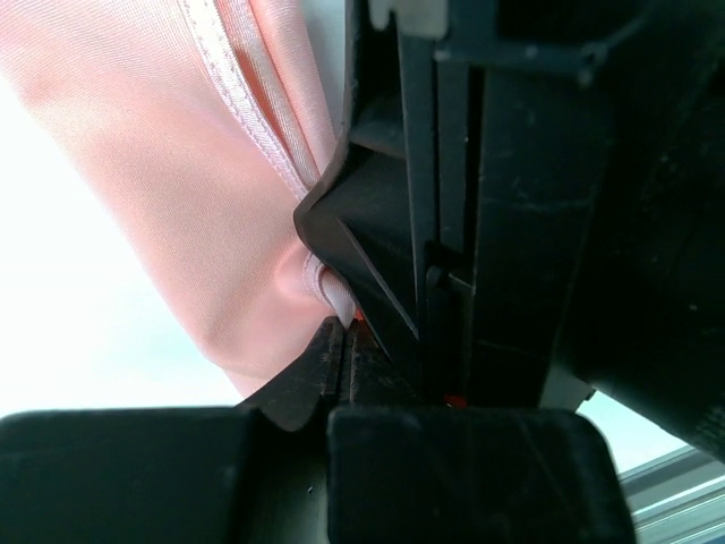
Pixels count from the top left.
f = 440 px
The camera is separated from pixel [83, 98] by 0.13 m.
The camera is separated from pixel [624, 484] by 0.25 m.
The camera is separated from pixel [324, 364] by 0.10 m.
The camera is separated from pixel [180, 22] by 0.11 m.
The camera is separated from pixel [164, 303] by 0.17 m.
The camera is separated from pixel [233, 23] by 0.11 m.
